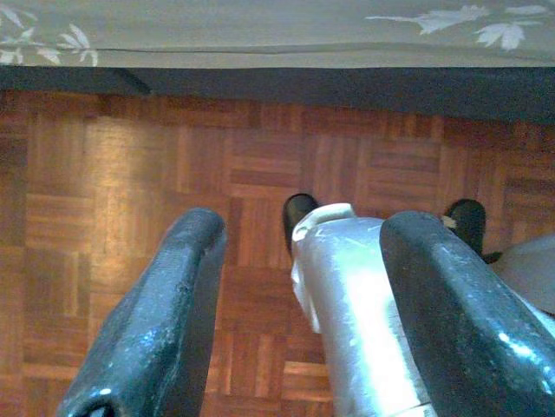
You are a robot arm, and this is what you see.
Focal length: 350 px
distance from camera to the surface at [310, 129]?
About 63.9 cm
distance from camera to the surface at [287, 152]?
About 64.4 cm
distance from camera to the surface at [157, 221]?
About 65.9 cm
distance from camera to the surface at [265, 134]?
About 64.1 cm
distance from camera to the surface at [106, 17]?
About 32.4 cm
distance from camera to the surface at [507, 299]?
About 6.1 cm
